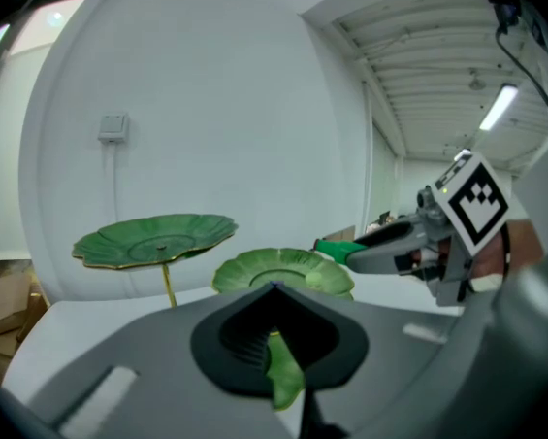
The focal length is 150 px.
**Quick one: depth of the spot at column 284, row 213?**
~72.5 centimetres.

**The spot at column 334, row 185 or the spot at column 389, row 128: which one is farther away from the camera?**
The spot at column 389, row 128.

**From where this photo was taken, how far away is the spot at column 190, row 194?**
~43.8 centimetres.

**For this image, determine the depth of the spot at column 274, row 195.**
~66.4 centimetres.

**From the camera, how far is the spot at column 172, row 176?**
~39.0 centimetres.

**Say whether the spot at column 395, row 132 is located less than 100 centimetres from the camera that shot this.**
Nope.

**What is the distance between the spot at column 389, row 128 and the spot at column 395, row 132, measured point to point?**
~31.6 centimetres.

